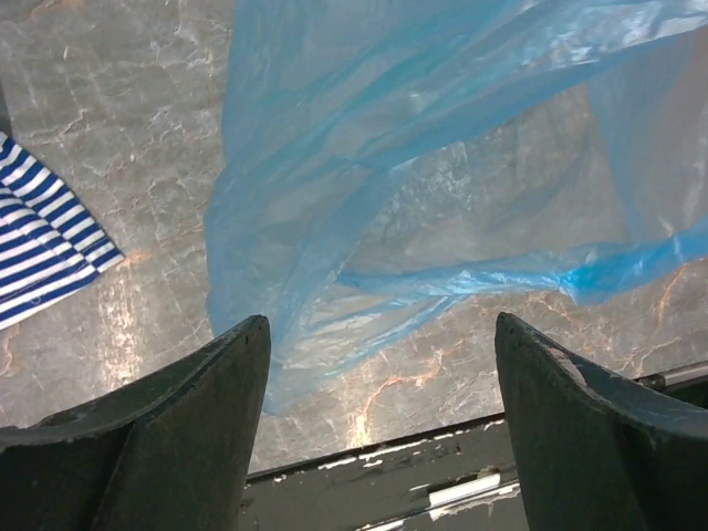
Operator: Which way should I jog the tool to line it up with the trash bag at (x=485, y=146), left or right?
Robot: right
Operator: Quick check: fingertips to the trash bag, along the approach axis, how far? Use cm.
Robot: about 25.7 centimetres
